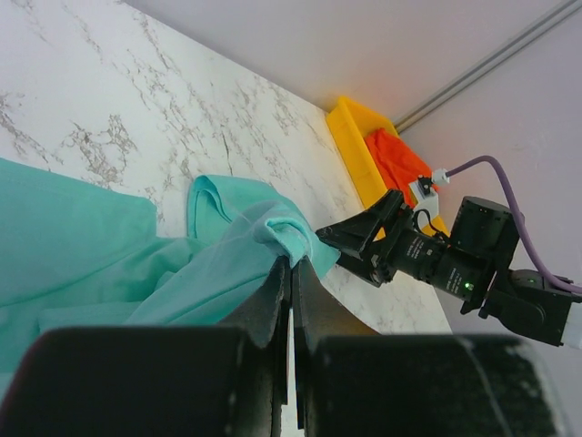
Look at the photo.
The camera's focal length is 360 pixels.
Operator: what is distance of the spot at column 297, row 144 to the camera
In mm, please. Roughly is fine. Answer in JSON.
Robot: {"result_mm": 662}
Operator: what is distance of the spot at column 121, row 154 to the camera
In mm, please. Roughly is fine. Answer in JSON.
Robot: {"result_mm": 380}
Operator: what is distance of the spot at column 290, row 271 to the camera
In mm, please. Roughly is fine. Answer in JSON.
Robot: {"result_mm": 124}
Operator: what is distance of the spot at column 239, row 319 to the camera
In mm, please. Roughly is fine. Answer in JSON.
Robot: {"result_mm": 83}
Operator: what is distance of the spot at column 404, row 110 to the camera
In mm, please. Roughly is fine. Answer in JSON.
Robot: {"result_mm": 922}
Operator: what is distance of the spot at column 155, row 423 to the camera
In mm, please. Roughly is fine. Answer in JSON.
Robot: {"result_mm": 30}
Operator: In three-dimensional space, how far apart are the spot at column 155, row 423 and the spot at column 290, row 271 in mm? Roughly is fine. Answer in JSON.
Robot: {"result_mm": 94}
